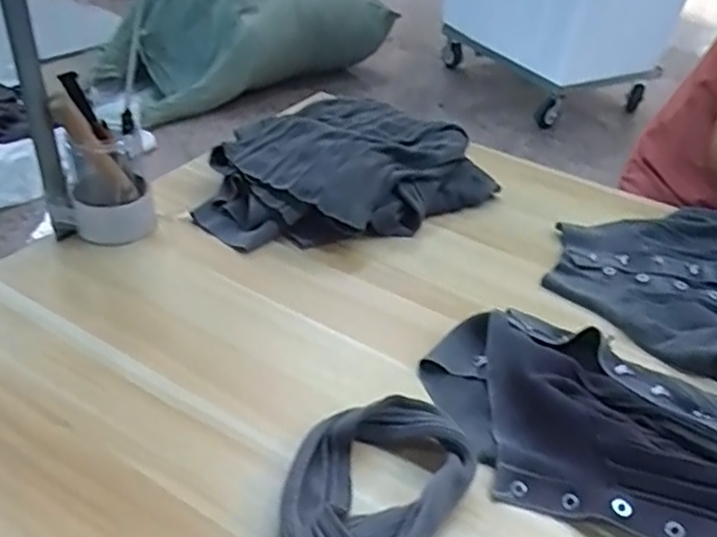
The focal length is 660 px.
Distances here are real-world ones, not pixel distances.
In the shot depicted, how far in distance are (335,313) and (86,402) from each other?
9.27 inches

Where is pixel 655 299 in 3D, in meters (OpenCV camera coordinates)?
(0.300, 0.031, 0.668)

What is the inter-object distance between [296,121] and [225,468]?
1.527ft

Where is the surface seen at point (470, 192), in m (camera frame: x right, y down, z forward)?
(0.137, -0.093, 0.807)

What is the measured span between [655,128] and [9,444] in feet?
3.07

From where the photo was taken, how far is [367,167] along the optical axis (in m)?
0.74

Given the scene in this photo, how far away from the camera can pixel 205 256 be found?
692 mm

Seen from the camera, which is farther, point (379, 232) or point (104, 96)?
point (104, 96)

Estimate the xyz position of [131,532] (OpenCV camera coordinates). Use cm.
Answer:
(-15.5, 18.1, 45.3)

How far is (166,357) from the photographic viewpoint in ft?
1.91

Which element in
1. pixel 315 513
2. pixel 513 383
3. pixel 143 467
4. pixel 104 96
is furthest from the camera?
pixel 104 96

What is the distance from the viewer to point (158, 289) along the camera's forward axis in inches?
25.92

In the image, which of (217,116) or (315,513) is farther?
(217,116)

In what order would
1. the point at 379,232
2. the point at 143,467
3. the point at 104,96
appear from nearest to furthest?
the point at 143,467 < the point at 379,232 < the point at 104,96

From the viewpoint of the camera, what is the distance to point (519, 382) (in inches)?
21.29

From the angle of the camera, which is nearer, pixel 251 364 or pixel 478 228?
pixel 251 364

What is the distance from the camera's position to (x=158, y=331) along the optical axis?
0.61 m

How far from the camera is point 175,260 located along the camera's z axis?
27.02 inches

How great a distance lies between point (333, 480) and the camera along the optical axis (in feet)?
1.57

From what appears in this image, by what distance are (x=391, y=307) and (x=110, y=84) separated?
85.82 inches

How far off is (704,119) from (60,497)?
924 mm

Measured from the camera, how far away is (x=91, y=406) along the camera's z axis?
520 mm

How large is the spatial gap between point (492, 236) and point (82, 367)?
18.79 inches
